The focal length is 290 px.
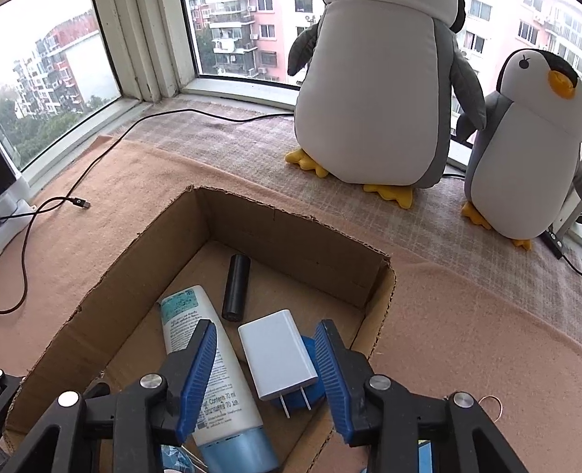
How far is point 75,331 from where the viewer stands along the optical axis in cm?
15.0

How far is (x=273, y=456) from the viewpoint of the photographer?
0.13m

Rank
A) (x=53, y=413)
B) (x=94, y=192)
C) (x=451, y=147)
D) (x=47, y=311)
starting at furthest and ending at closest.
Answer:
1. (x=451, y=147)
2. (x=94, y=192)
3. (x=47, y=311)
4. (x=53, y=413)

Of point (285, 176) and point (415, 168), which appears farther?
point (285, 176)

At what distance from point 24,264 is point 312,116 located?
38.8 centimetres

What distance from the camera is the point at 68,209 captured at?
11.76 inches

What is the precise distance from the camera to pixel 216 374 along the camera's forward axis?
157 mm

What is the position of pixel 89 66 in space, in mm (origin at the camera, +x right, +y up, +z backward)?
(-360, 325, -366)

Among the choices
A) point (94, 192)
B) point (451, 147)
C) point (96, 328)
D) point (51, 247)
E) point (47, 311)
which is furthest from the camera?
point (451, 147)

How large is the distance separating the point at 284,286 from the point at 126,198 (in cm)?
22.3

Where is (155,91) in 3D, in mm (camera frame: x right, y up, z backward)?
(-258, 291, -471)

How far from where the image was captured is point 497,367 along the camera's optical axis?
181 millimetres

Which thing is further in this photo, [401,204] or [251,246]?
[401,204]

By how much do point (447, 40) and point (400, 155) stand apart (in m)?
0.13

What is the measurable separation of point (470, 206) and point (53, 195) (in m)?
0.56

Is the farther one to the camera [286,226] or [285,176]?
[285,176]

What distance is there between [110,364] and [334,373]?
0.20 metres

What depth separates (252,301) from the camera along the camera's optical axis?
0.22m

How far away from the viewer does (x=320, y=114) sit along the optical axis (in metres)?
0.27

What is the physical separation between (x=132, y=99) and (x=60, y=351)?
1.659 feet

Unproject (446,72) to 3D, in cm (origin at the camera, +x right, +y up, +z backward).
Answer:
(14.6, 15.1, -20.6)

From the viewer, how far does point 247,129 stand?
0.39 metres

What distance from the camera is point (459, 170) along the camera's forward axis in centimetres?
33.5
